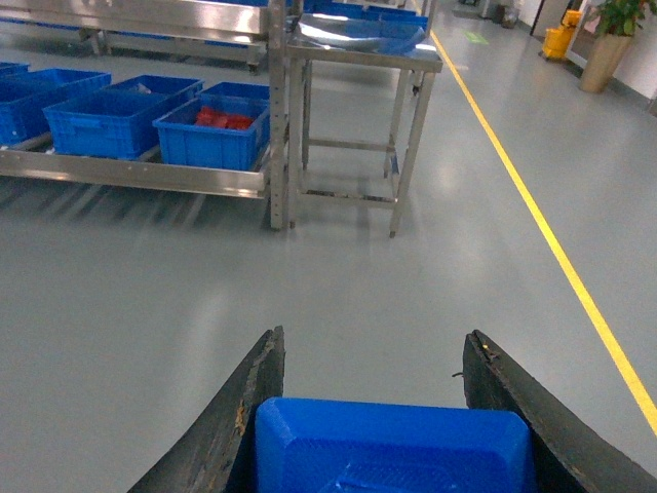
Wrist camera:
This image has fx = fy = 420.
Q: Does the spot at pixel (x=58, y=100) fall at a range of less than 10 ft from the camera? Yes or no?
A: Yes
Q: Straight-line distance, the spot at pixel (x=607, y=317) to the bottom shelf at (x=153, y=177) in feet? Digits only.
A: 6.1
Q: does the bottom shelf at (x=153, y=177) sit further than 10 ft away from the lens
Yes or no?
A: No
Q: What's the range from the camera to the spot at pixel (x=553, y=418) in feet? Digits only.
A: 0.2
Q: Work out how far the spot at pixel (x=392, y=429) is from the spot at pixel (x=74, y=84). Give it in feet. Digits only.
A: 7.6
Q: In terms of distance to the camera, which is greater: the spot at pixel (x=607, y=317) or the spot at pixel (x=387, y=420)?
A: spot at pixel (x=607, y=317)
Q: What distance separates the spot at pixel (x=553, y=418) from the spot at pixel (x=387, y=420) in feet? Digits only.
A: 0.1
